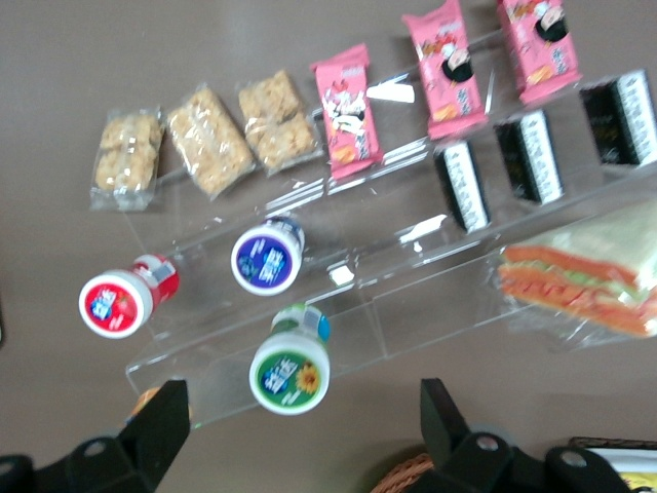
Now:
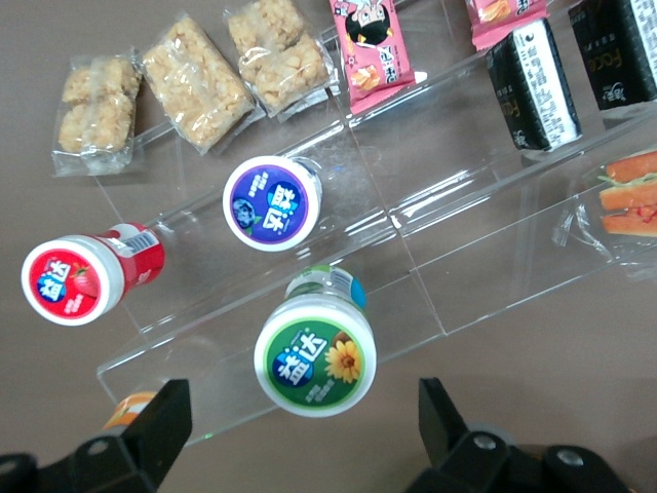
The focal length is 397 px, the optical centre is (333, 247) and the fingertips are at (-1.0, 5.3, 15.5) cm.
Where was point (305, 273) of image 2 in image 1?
[287, 309]
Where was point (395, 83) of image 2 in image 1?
[367, 159]
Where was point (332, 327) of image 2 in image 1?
[302, 356]
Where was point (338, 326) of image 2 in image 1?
[306, 356]
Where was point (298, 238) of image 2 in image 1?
[283, 286]
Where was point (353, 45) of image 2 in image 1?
[336, 129]
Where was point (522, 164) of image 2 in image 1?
[454, 233]
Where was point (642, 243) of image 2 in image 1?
[523, 304]
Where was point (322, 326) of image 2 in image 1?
[295, 355]
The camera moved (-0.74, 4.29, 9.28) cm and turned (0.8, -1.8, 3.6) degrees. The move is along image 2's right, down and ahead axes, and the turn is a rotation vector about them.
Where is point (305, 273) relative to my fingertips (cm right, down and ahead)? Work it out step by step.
In image 1: (287, 309)
Lens distortion: small
Without the rotation = (287, 309) rotated by (-0.8, 1.8, -3.6) degrees = (304, 317)
Parallax in y = 317 - 273 = 44 px
Pixels from centre = 317 - 247 = 70 px
Depth = (focal length · move down - pixels from centre · move ahead) / parallax = (397 · 4.29 - 70 · 9.28) / 44 = (1703.13 - 649.6) / 44 = 1053.53 / 44 = 23.9 cm
Right of the camera = (x - centre x) · depth / focal length = (305 - 333) · 23.9 / 397 = -1.7 cm
Down from the camera = (y - centre y) · depth / focal length = (273 - 247) · 23.9 / 397 = 1.6 cm
Offset = (right, down, depth) - fingertips = (-1.7, 1.6, 23.9) - (-1.0, 5.3, 15.5) = (-0.7, -3.7, 8.4) cm
Would closing now pinch that exact spot? no
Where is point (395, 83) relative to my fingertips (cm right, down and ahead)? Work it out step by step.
In image 1: (367, 159)
Lens distortion: small
Without the rotation = (367, 159) rotated by (-0.8, 1.8, -3.6) degrees = (374, 162)
Parallax in y = 162 - 83 = 79 px
Pixels from centre = 162 - 247 = -85 px
Depth = (focal length · move down - pixels from centre · move ahead) / parallax = (397 · 4.29 - (-85) · 9.28) / 79 = (1703.13 - (-788.8)) / 79 = 2491.93 / 79 = 31.5 cm
Right of the camera = (x - centre x) · depth / focal length = (395 - 333) · 31.5 / 397 = 4.9 cm
Down from the camera = (y - centre y) · depth / focal length = (83 - 247) · 31.5 / 397 = -13.0 cm
Offset = (right, down, depth) - fingertips = (4.9, -13.0, 31.5) - (-1.0, 5.3, 15.5) = (5.9, -18.3, 16.0) cm
Would closing now pinch that exact spot? no
